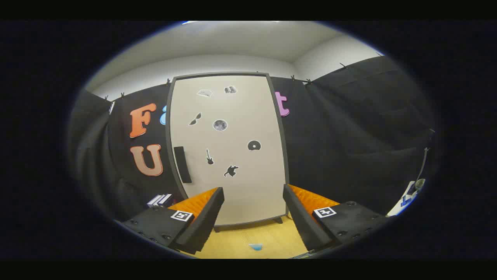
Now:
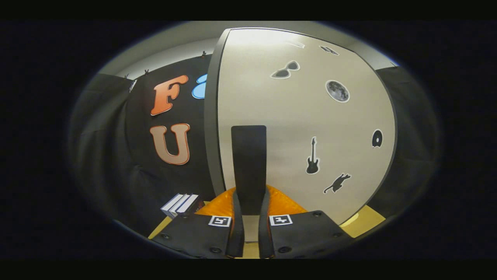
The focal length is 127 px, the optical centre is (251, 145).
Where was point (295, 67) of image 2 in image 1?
[199, 116]
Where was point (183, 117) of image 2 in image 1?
[154, 139]
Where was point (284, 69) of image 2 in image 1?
[194, 119]
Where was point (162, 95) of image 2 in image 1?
[137, 120]
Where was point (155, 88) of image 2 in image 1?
[131, 113]
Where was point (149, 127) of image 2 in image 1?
[129, 147]
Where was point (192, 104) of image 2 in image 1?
[160, 129]
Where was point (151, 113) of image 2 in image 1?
[130, 136]
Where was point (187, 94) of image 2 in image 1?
[156, 120]
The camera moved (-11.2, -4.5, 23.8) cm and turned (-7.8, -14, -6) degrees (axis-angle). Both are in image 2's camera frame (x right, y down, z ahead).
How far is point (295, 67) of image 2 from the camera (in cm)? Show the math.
Same point in image 1: (199, 116)
Lens distortion: too large to triangulate
Depth by eye ≈ 12.7 cm
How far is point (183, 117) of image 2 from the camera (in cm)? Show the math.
Same point in image 1: (154, 139)
Lens distortion: too large to triangulate
Depth by eye ≈ 65.5 cm
